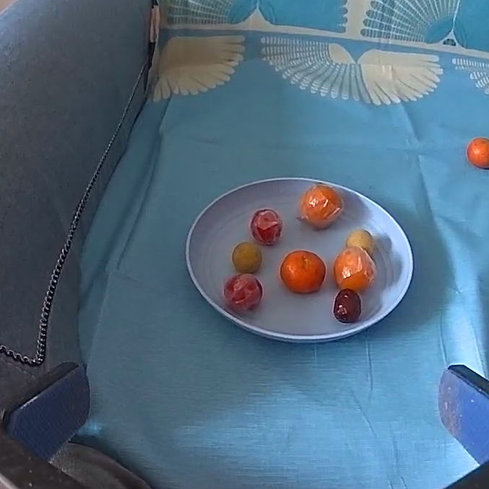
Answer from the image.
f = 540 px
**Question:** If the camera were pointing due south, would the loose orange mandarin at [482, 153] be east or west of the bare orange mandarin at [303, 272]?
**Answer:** west

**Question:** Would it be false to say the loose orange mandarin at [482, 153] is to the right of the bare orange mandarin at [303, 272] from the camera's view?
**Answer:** no

